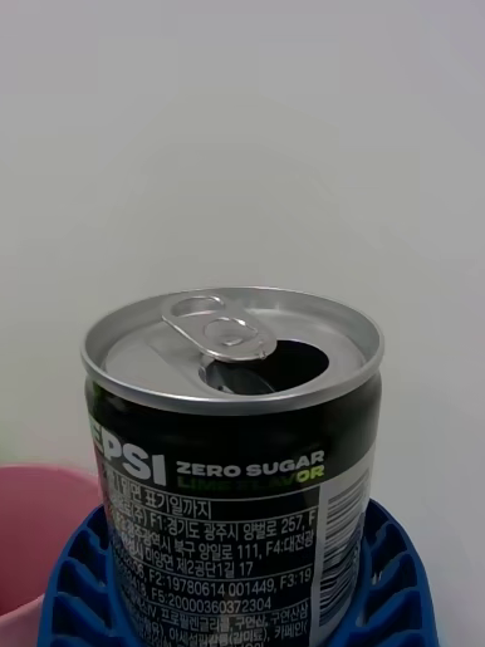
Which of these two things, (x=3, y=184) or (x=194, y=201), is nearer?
(x=194, y=201)

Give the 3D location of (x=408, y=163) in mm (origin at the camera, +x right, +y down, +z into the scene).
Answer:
(78, -75, 234)

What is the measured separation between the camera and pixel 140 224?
1.003 ft

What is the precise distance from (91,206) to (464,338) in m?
0.235

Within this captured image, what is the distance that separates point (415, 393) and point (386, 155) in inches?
4.68

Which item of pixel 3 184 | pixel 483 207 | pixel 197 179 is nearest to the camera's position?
pixel 483 207

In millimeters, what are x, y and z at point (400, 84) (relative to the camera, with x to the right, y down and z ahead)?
(73, -110, 231)

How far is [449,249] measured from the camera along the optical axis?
0.767 feet

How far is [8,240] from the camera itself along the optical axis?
1.176ft

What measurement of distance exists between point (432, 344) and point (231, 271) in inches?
4.53

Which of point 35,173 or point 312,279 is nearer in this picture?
point 312,279

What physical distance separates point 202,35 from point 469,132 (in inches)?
5.78

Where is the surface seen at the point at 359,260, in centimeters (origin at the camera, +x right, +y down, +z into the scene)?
(5.9, -3.2, 25.2)

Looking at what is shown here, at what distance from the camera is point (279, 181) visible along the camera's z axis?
262 millimetres

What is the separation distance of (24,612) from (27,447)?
7.31 inches

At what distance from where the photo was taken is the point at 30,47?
0.314 m

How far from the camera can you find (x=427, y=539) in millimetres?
265

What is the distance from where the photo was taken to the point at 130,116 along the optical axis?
0.294 meters

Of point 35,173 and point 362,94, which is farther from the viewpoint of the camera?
point 35,173

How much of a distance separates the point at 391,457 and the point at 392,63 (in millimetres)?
196

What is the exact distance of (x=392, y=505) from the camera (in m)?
0.271

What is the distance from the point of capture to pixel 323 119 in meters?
0.247

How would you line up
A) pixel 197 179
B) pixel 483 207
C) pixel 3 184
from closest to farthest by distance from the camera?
pixel 483 207 → pixel 197 179 → pixel 3 184
